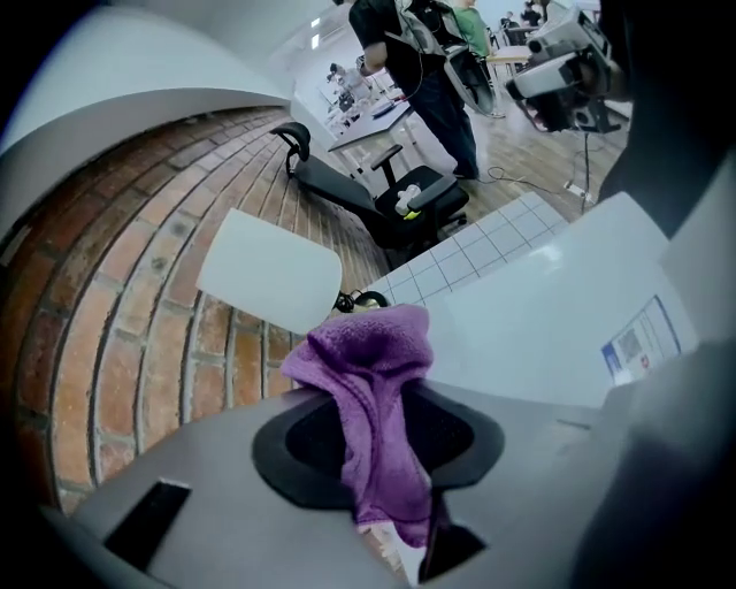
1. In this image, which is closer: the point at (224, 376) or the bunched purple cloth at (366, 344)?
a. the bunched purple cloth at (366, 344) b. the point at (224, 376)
a.
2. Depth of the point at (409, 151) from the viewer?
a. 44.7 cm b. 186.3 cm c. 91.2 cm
b.
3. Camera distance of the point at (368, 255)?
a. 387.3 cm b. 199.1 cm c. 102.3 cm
c.
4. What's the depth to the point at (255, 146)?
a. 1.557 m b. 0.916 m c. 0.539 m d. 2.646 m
c.
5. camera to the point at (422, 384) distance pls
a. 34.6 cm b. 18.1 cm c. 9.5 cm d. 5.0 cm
c.
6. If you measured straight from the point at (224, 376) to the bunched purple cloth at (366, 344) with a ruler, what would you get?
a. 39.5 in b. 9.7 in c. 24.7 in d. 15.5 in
b.
